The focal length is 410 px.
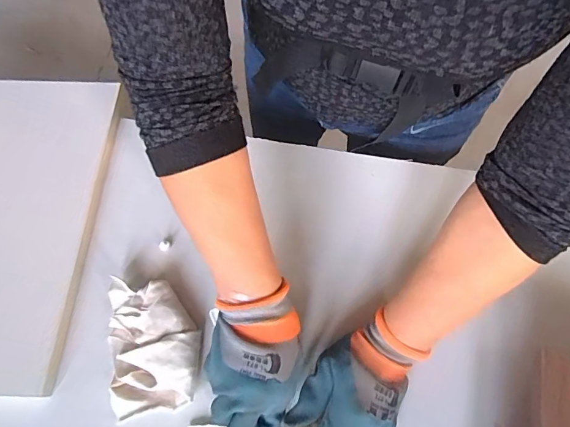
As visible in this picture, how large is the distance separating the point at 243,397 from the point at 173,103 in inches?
10.45

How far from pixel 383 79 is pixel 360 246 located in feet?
0.69

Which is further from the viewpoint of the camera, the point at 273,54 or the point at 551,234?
the point at 273,54

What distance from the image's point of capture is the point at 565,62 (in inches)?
9.19

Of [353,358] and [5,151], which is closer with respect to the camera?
[353,358]

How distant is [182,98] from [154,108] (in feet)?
0.07

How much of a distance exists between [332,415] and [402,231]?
227 mm

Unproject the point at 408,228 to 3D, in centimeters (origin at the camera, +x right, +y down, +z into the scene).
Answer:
(15.5, 1.9, 50.3)

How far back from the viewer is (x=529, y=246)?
11.82 inches

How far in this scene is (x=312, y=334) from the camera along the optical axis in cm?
46.7

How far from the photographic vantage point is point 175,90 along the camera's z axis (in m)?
0.31

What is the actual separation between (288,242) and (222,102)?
22.4 cm

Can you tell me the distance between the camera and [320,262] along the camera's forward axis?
49.9 centimetres

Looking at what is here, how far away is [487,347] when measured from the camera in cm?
44.4

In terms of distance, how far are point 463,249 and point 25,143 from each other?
1248mm

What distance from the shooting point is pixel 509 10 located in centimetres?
21.2

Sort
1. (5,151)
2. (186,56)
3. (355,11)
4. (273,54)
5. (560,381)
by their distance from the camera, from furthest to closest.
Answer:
(5,151)
(273,54)
(560,381)
(186,56)
(355,11)

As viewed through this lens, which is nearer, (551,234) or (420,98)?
(551,234)

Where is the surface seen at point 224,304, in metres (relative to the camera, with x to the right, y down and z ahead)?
(-0.057, 0.085, 0.391)

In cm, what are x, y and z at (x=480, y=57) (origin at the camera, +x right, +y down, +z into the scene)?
(12.1, -9.7, 24.4)

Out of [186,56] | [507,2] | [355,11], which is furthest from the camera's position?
[186,56]

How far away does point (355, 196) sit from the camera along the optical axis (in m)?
0.53

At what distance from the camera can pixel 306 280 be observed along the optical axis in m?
0.49
